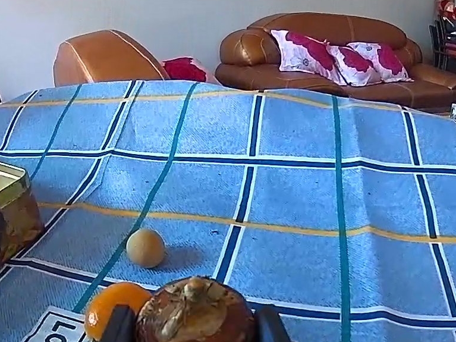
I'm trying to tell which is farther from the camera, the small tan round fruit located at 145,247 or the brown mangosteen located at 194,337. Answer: the small tan round fruit
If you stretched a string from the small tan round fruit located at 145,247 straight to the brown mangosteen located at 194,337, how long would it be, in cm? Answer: approx. 13.9 centimeters
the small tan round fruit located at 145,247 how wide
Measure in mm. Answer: approx. 28 millimeters
